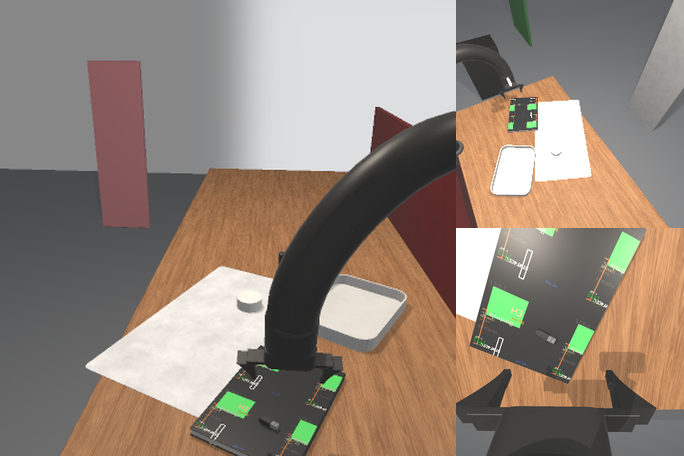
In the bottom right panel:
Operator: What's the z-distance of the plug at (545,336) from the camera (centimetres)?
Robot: Around 23 cm.
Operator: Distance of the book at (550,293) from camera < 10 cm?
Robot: no
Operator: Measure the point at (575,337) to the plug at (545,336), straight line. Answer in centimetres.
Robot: Around 5 cm.
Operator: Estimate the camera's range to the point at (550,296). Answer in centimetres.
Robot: Around 23 cm.
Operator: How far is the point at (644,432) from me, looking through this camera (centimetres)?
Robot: Somewhere near 145 cm.
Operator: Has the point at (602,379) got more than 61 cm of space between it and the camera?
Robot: no
